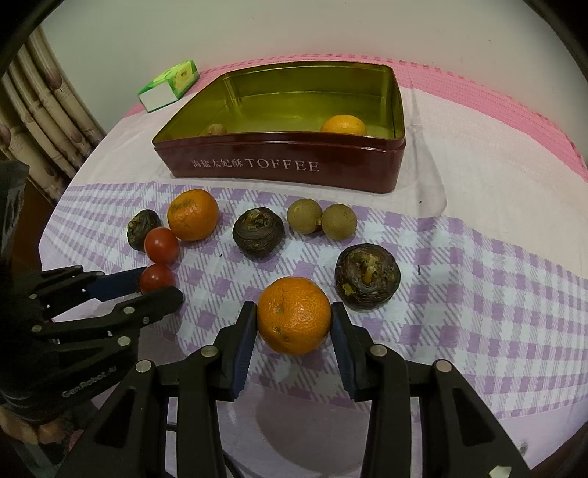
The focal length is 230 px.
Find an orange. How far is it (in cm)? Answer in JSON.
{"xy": [293, 307], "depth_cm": 10.2}
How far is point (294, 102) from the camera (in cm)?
24.9
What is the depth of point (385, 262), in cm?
11.8
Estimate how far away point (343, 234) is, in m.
0.139
